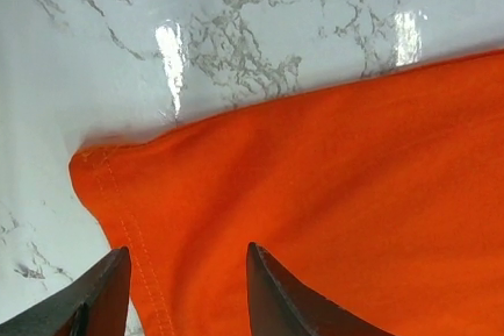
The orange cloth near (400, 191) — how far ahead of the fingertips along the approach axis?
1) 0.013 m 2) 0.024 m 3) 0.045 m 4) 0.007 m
3
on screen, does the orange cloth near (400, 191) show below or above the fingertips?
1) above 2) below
1
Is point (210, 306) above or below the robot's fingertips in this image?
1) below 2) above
1
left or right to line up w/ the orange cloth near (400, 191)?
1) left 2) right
2
